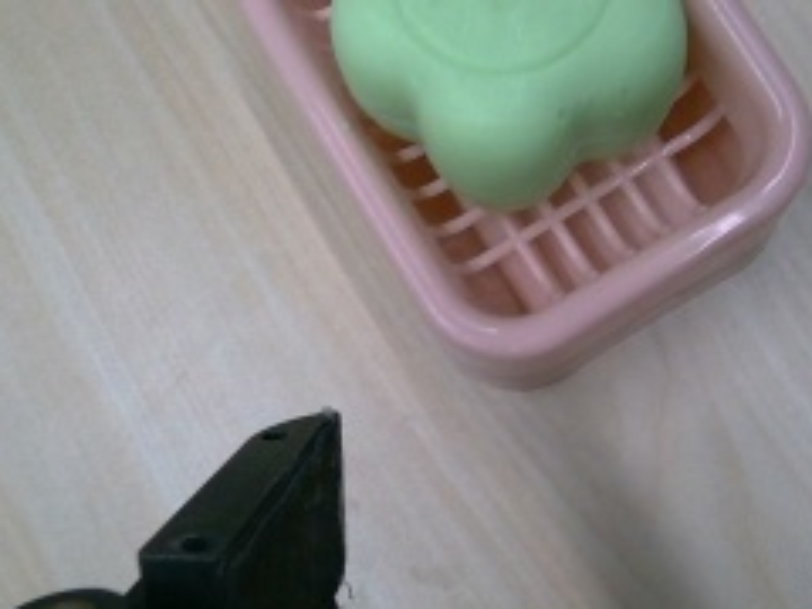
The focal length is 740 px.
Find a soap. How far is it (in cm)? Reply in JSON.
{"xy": [512, 79], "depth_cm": 12.3}
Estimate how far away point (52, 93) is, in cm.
18.8
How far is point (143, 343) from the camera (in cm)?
17.9
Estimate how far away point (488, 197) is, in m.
0.135
